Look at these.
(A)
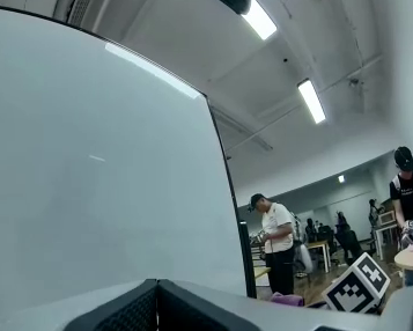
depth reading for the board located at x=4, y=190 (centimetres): 13
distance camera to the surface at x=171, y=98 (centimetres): 55
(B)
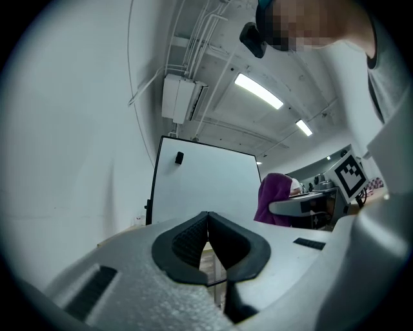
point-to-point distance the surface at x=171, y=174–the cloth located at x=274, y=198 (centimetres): 71
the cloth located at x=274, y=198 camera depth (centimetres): 16
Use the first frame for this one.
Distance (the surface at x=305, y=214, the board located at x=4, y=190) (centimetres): 566
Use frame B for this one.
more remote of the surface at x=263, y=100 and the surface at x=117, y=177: surface at x=263, y=100
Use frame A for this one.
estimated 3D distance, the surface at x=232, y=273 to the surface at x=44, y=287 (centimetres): 42
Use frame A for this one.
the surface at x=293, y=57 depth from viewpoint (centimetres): 255
